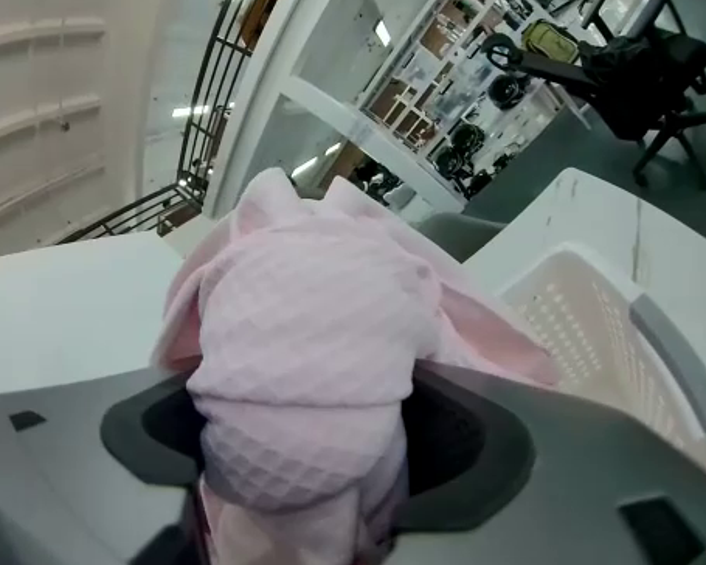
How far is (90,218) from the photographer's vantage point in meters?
3.258

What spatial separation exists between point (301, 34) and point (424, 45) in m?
1.148

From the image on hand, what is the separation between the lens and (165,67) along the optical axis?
246.2 cm

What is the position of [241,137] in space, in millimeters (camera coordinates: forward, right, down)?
(2220, -1283, -1704)

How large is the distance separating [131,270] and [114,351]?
50.6cm

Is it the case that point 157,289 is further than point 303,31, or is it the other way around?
point 303,31

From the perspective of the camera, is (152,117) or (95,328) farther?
(152,117)

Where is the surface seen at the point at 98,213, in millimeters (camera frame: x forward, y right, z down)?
(3411, -5962, -1407)

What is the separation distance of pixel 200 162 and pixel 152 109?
2.590 metres

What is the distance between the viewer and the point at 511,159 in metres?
2.013

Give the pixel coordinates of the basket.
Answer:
(605, 331)

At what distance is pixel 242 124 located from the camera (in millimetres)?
2094

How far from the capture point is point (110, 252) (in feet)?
3.083

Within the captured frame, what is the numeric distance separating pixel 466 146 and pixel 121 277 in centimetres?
291.8

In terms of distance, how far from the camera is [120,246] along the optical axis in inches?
39.55

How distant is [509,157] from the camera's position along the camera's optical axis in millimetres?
2040

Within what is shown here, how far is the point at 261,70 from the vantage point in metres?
1.628

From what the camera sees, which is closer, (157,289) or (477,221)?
(477,221)
